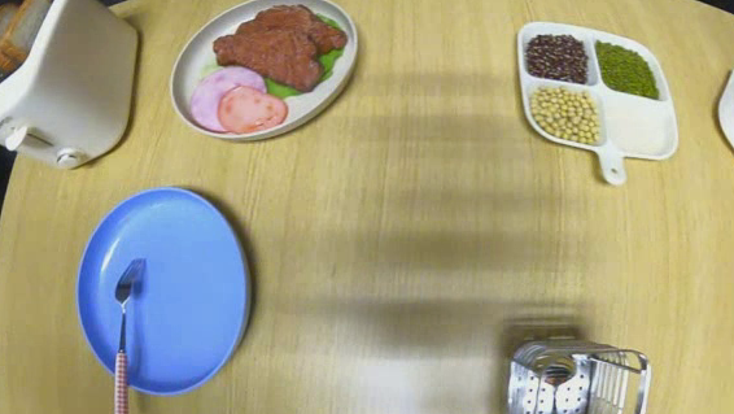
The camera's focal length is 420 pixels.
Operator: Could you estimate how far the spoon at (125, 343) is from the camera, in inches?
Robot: Maybe 13.1 inches.
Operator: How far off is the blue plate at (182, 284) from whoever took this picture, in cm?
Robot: Roughly 36.7 centimetres.
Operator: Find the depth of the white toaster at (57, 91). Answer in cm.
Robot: That's 32.7 centimetres.
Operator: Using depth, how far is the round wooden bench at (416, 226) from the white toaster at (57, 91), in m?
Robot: About 0.382 metres apart.
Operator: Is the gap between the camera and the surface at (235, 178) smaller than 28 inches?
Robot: yep
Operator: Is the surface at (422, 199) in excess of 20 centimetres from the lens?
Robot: yep
